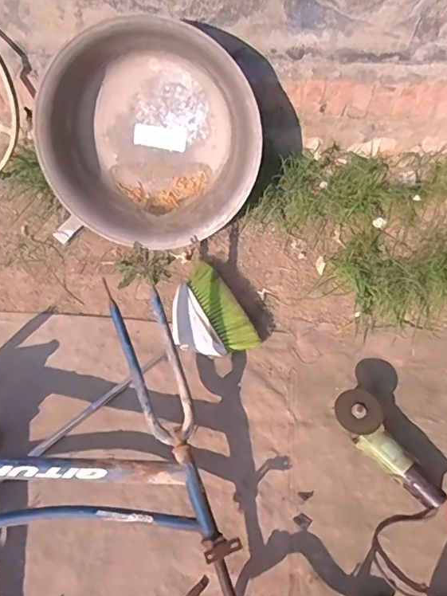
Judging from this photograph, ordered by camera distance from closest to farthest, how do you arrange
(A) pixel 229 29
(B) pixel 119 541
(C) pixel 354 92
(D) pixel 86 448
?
(B) pixel 119 541 < (D) pixel 86 448 < (A) pixel 229 29 < (C) pixel 354 92

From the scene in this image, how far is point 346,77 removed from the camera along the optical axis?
1.413m

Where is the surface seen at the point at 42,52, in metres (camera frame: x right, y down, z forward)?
(-0.491, -0.667, 1.344)

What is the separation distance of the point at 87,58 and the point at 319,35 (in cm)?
61.6

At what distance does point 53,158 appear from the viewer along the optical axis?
1.322 m

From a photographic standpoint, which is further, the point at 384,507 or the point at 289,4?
the point at 289,4

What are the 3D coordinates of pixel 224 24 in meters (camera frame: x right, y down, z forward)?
(0.002, -0.708, 1.282)

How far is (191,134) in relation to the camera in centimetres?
143.3

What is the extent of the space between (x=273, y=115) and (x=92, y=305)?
76.6 centimetres

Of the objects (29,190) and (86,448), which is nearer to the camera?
(86,448)

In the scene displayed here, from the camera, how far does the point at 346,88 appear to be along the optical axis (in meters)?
1.442

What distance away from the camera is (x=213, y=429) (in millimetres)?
1150

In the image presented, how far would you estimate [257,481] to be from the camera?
109.2cm

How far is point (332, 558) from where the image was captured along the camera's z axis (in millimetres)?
1004

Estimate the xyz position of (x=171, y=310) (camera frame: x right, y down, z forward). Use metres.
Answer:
(-0.135, 0.032, 1.293)

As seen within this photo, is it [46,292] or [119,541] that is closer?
[119,541]

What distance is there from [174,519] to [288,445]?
0.308 metres

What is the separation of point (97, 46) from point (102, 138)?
253 millimetres

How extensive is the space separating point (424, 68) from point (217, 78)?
0.570 meters

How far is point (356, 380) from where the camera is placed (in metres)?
1.177

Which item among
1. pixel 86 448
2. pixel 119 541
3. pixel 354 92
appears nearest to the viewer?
pixel 119 541

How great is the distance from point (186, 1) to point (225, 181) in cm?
45.4

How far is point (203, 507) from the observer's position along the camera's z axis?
971 millimetres
